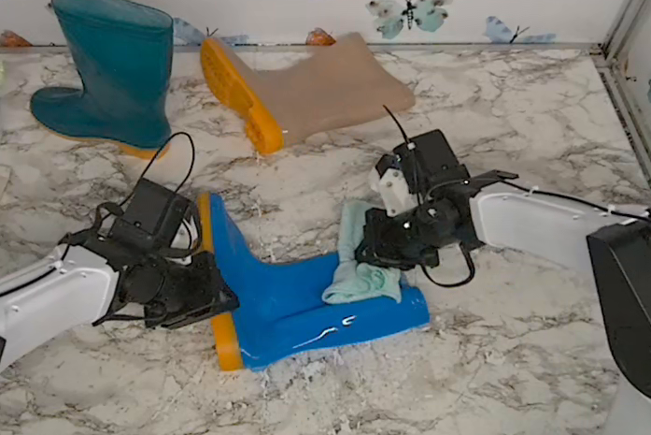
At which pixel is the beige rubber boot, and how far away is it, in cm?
(346, 79), 118.1 cm
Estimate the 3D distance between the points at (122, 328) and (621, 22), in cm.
96.2
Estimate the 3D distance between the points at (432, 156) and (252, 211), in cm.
32.1
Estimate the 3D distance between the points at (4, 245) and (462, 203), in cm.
63.6
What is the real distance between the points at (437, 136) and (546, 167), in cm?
36.1
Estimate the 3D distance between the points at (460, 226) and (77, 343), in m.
0.51
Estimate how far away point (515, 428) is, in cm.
84.0
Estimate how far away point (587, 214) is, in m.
0.58
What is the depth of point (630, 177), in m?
1.07
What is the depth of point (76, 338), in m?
0.91
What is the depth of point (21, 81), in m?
1.19
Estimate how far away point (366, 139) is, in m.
1.11
